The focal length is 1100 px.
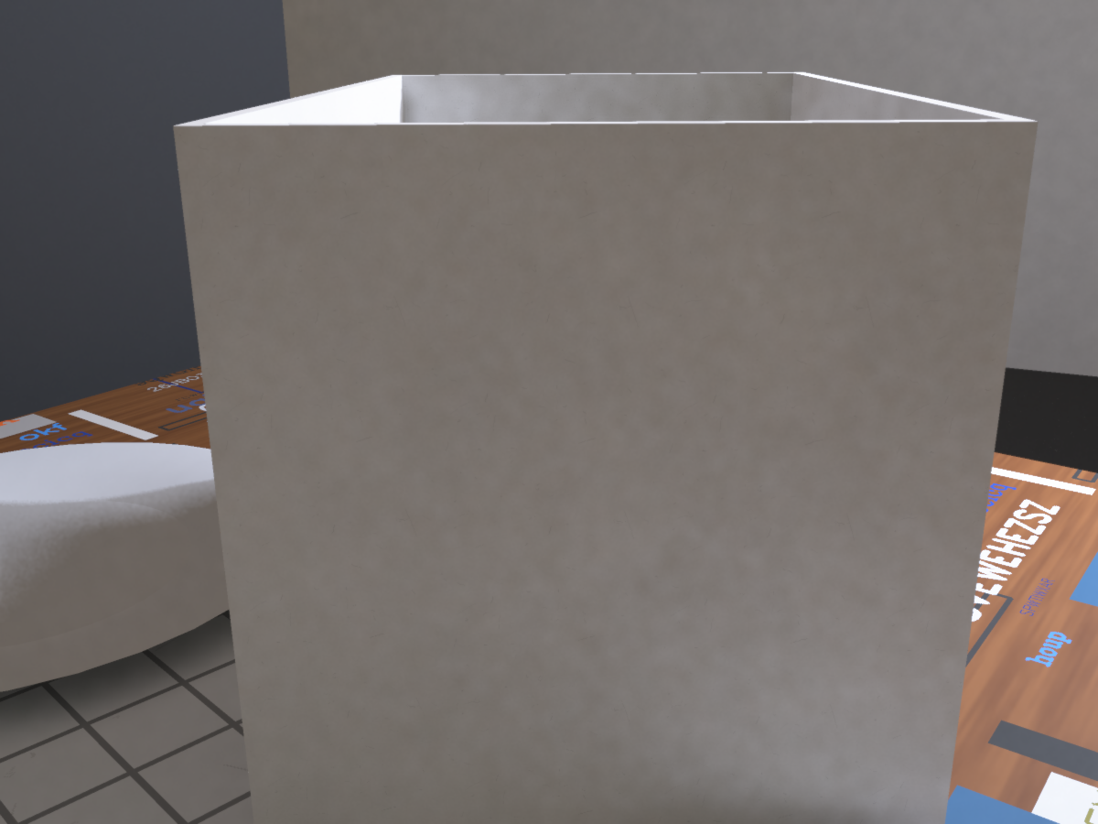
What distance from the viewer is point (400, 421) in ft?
0.92

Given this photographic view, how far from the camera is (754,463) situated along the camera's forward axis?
28.2cm

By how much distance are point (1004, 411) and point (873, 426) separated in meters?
3.11

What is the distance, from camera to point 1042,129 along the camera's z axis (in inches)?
129.70

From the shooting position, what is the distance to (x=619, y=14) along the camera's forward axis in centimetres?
368.4

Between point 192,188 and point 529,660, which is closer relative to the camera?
point 192,188

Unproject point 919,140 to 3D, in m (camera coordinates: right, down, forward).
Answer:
(0.085, -0.062, 0.254)

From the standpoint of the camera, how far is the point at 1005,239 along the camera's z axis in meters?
0.26

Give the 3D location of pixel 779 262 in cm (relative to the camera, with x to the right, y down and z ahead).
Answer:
(5.5, -3.6, 26.4)

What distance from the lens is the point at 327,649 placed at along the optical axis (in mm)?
304

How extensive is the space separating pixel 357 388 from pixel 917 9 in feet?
11.41

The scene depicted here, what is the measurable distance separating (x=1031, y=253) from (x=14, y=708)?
3491 mm

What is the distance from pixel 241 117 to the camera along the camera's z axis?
0.960 ft

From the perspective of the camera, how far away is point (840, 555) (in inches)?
11.38

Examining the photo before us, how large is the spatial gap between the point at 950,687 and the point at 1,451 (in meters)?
0.58

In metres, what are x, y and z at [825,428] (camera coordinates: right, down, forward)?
(0.070, 0.004, 0.278)

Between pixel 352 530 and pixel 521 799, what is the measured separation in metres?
0.10

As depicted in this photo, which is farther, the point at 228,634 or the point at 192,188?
the point at 228,634

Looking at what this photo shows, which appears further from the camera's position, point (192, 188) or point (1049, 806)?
point (1049, 806)

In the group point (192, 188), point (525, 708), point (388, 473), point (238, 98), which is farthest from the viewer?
point (238, 98)

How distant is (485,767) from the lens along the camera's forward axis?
315 millimetres

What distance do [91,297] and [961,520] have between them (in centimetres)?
73.1

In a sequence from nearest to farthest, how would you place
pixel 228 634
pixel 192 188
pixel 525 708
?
1. pixel 192 188
2. pixel 525 708
3. pixel 228 634
